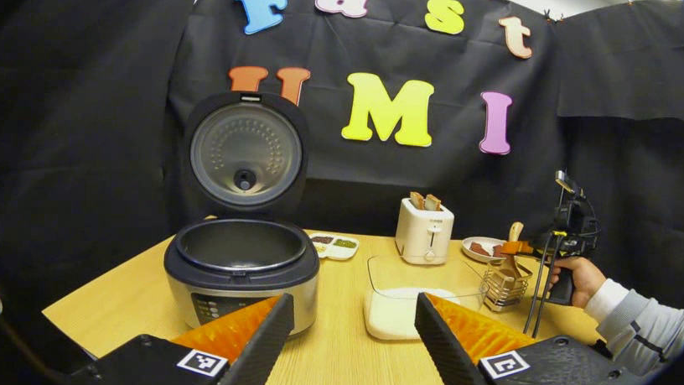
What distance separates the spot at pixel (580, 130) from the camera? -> ~0.795 m
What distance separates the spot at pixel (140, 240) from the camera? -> ~0.819 m
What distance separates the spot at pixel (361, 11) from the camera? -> ~0.845 m
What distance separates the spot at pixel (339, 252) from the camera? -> ~0.710 m
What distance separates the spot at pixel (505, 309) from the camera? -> ~0.434 m
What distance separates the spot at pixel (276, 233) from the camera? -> ~0.450 m
